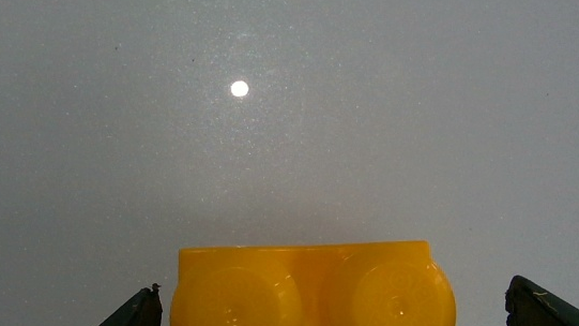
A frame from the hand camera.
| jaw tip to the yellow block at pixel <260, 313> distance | 1 in |
